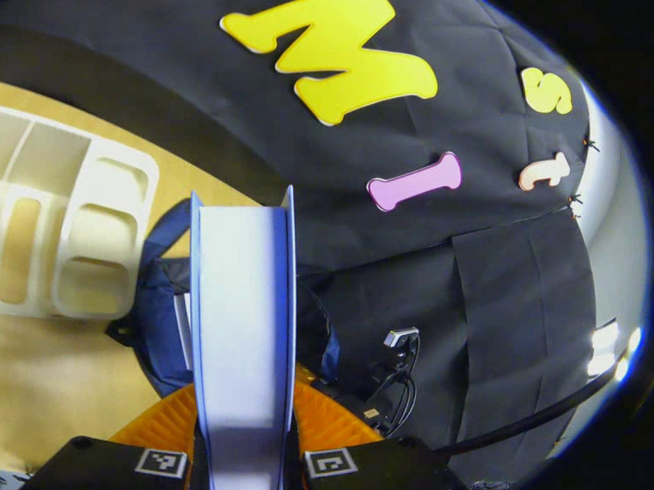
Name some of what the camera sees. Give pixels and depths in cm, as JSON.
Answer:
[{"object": "pale book", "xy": [242, 333], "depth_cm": 9.4}]

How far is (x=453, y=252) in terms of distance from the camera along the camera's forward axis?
1011 millimetres

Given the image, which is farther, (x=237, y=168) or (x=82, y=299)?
(x=237, y=168)

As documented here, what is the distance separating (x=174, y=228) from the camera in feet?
1.614

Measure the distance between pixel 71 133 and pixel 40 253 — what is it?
0.227 meters

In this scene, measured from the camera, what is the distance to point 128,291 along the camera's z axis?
0.258m

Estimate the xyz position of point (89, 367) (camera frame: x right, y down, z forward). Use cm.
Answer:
(-34.8, 21.5, 25.5)

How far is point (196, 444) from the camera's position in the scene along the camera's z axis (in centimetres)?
6.3

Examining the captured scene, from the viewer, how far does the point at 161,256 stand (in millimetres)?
442

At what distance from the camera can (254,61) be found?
1.205ft

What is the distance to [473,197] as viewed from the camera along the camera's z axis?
799 millimetres

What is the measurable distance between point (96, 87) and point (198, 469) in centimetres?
61.9

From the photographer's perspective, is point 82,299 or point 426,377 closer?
point 82,299

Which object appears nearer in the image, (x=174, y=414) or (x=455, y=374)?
(x=174, y=414)

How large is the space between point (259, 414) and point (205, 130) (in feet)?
1.933

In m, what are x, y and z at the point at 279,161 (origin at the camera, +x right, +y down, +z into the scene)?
(-0.104, -0.231, 0.628)

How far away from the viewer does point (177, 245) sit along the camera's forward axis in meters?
0.504

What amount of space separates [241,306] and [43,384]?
41.0 centimetres
